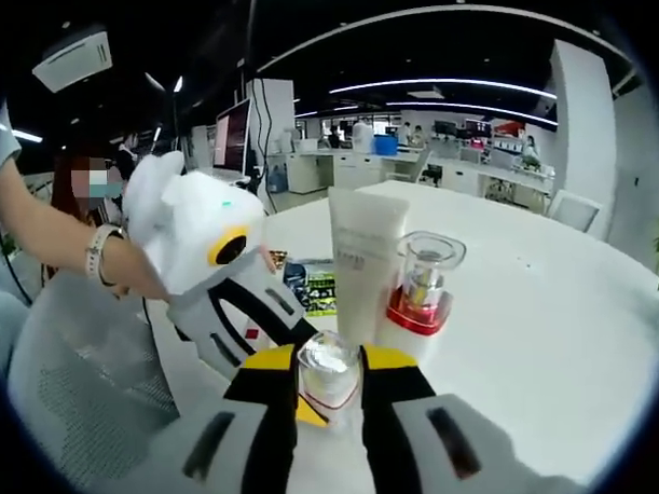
**How far does pixel (317, 124) lie from the point of view of this shot in mm? Roughly is fine. Return JSON.**
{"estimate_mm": 5109}

**Straight-line distance, pixel (304, 177) to pixel (375, 366) in mm? Roughly is fine. Return JSON.**
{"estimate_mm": 3934}

**What distance separates pixel (304, 177) from the camera in mm? Roughly is fine. Return JSON.**
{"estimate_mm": 3786}

